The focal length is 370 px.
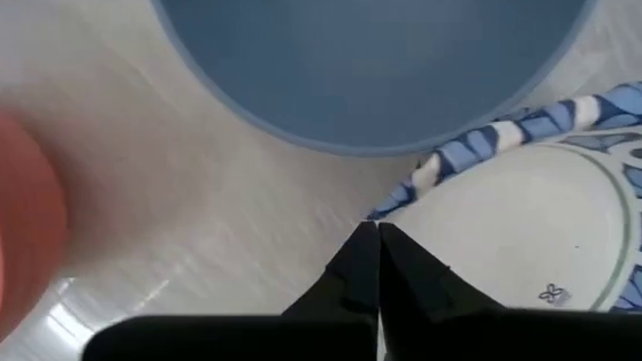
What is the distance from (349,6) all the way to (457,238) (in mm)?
129

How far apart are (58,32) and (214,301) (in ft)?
0.537

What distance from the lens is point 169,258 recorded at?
206 millimetres

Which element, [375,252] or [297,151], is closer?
[375,252]

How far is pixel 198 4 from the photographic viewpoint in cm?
14.9

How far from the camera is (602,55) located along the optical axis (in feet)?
0.558

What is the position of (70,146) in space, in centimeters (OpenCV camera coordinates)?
(-13.4, -1.8, 20.4)

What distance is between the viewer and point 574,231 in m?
0.190

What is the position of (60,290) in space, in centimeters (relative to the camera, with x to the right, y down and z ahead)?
(-14.8, 6.2, 21.6)

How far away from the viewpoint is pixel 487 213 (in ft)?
0.634

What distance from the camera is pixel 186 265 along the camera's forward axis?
206mm

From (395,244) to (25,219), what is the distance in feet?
0.536

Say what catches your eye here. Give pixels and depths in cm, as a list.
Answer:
- red bowl (6, 220): 15.1 cm
- blue bowl (368, 47): 17.8 cm

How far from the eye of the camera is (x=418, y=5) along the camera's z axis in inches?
6.88

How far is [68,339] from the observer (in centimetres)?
22.0

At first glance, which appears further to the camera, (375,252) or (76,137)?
(76,137)

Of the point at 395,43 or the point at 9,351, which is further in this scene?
the point at 9,351

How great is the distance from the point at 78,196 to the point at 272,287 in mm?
116
